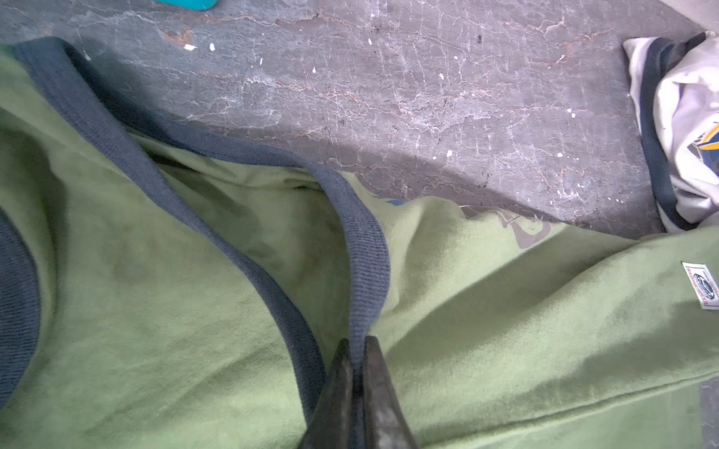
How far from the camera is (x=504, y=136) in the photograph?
0.820ft

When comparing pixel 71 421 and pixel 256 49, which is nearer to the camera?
pixel 71 421

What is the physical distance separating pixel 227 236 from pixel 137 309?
0.193ft

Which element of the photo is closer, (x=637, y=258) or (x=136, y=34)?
(x=136, y=34)

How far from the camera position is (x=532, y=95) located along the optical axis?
0.268m

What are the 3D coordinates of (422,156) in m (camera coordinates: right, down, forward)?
(0.056, -0.050, 0.221)

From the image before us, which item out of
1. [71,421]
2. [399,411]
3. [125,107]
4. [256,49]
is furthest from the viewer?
[256,49]

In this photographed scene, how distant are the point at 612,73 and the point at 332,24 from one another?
0.352 metres

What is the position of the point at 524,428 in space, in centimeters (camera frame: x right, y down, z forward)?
(10.5, 12.6, 15.9)

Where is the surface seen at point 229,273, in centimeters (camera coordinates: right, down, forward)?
(-8.2, 3.4, 15.9)

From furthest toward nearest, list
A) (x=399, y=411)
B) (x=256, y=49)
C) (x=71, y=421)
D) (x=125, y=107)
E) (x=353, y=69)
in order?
(x=353, y=69) > (x=256, y=49) > (x=125, y=107) > (x=71, y=421) > (x=399, y=411)

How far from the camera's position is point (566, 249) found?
229 millimetres

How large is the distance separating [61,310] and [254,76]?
17.6cm

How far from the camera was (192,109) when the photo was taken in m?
0.175

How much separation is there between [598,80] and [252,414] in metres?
0.464

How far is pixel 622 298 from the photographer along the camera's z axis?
0.655ft

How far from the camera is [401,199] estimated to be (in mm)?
209

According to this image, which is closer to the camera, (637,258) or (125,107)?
(125,107)

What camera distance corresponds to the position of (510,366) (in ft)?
0.528

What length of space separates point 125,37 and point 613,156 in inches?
18.73

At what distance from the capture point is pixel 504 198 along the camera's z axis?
0.240m

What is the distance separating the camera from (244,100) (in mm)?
186

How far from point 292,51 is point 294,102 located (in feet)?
0.133
